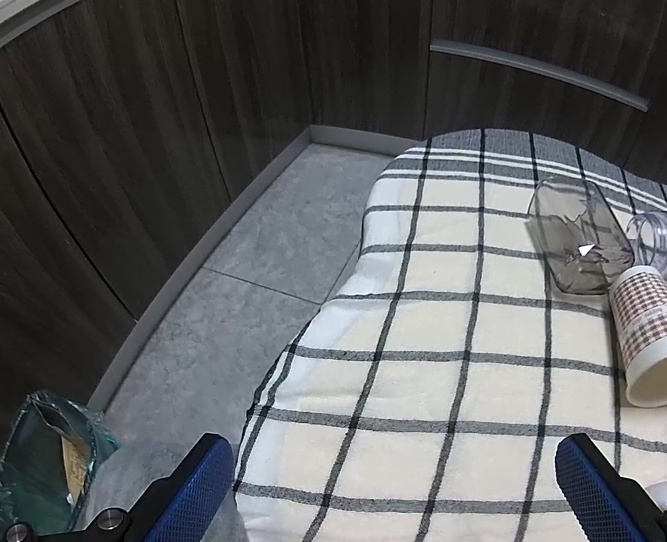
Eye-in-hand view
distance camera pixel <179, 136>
Roughly 78.1 cm.
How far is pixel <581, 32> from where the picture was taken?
67.3 cm from the camera.
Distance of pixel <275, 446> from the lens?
Somewhere near 22.6 cm.
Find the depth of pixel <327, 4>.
Roughly 92.9 cm from the viewpoint.
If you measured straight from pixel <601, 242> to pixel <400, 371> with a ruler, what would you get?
I get 18.2 cm.
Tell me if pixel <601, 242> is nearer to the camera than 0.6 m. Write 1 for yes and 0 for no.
1
